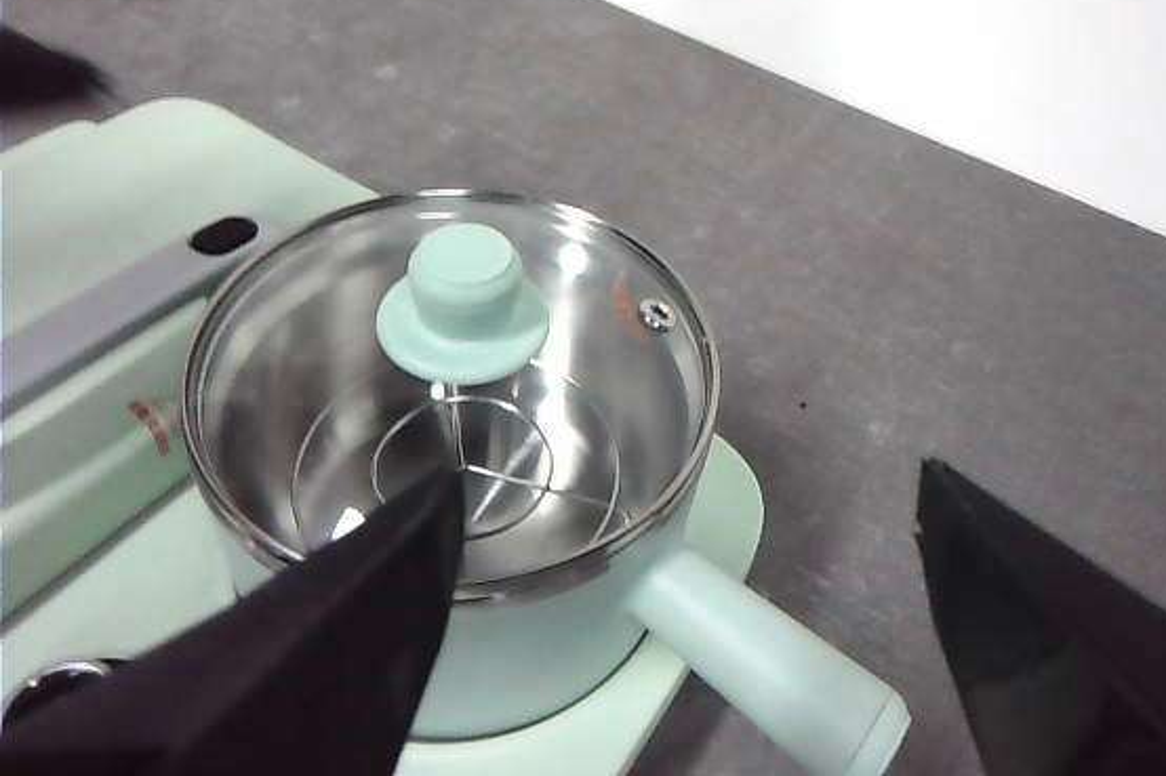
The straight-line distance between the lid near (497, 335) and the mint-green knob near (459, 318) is 0.013 m.
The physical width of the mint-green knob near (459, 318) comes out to 0.042 m.
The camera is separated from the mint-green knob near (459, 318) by 0.261 m.
